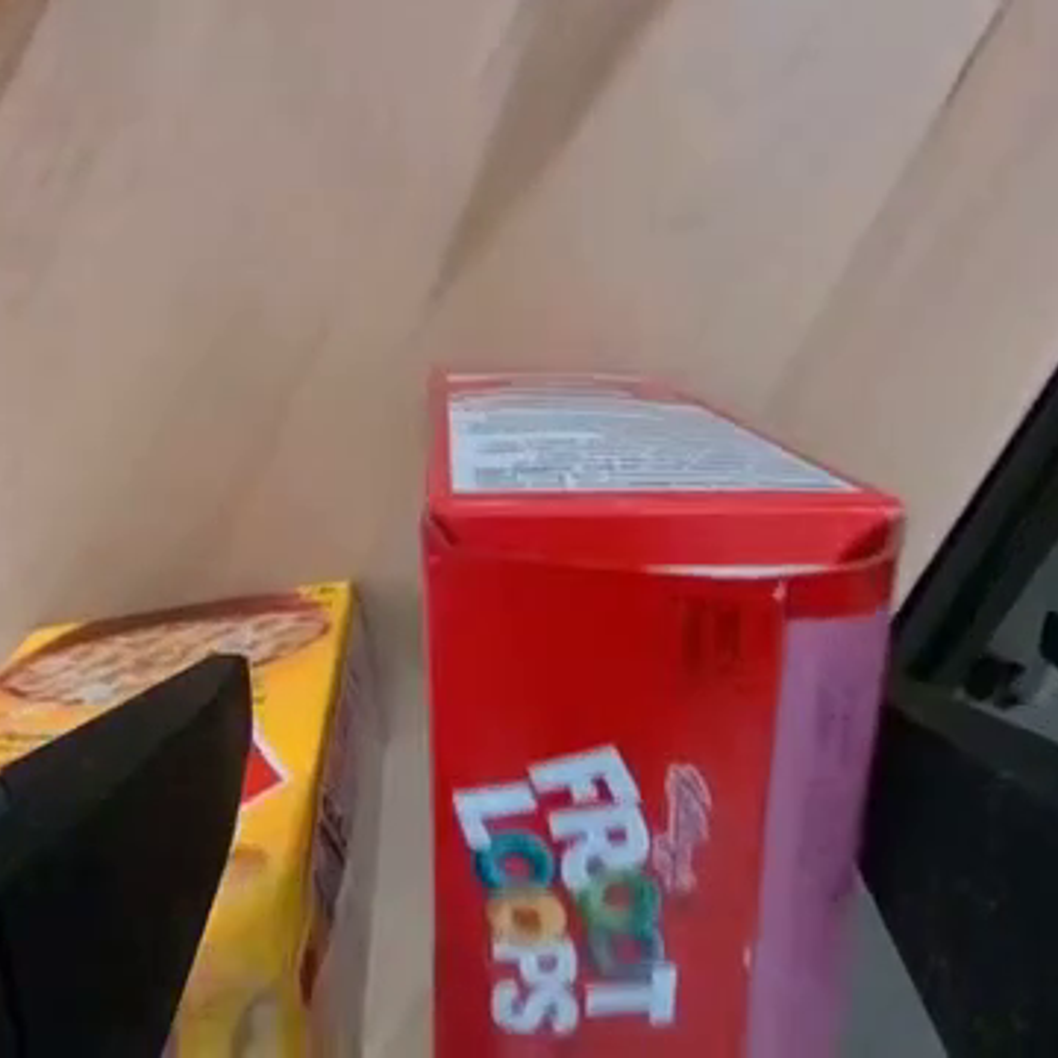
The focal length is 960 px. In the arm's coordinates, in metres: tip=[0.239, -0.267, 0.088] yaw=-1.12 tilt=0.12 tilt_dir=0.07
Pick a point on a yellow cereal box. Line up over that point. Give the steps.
Yellow cereal box: pixel (83, 665)
Spot straight below the gripper: (547, 703)
Offset right in the image: about -0.082 m
Offset up in the image: about -0.024 m, ignoring height (the point only appears above the landing spot because of the viewpoint)
Image right, in the arm's axes = (cos(yaw), sin(yaw)) = (cos(-1.12), sin(-1.12)) = (0.436, -0.900)
Image up, in the arm's axes = (-sin(yaw), cos(yaw)) = (0.900, 0.436)
Move = offset right * image right + offset up * image up = -0.082 * (0.436, -0.900) + (-0.024) * (0.900, 0.436) = (-0.057, 0.063) m
Goal = tip + move = (0.239, -0.267) + (-0.057, 0.063) = (0.182, -0.204) m
Distance to move = sqrt((-0.057)^2 + 0.063^2) = 0.085 m
Lined up before moving (within 0.02 m)? 0.085 >= 0.02, so no
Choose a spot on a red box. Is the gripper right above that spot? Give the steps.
Red box: pixel (665, 562)
Spot straight below the gripper: (547, 703)
Offset right in the image: about 0.006 m
Offset up in the image: about 0.022 m
Image right, in the arm's axes = (cos(yaw), sin(yaw)) = (cos(-1.12), sin(-1.12)) = (0.436, -0.900)
Image up, in the arm's axes = (-sin(yaw), cos(yaw)) = (0.900, 0.436)
Move = offset right * image right + offset up * image up = 0.006 * (0.436, -0.900) + 0.022 * (0.900, 0.436) = (0.022, 0.004) m
Goal = tip + move = (0.239, -0.267) + (0.022, 0.004) = (0.261, -0.263) m
Distance to move = sqrt(0.022^2 + 0.004^2) = 0.022 m
Lined up (within 0.02 m)? 0.022 >= 0.02, so no
